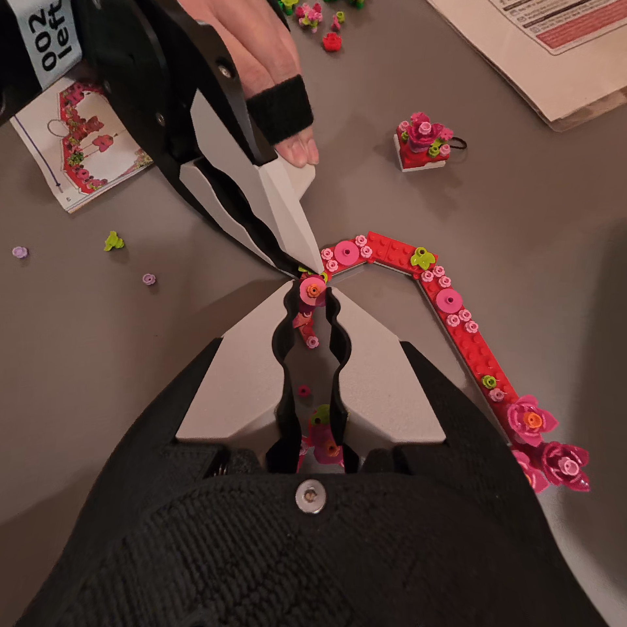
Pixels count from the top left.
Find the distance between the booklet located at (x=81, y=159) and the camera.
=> 205 millimetres.
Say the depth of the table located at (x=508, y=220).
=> 188 millimetres.
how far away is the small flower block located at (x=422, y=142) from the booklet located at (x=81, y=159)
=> 255 millimetres.
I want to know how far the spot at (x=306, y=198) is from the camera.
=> 196 millimetres.
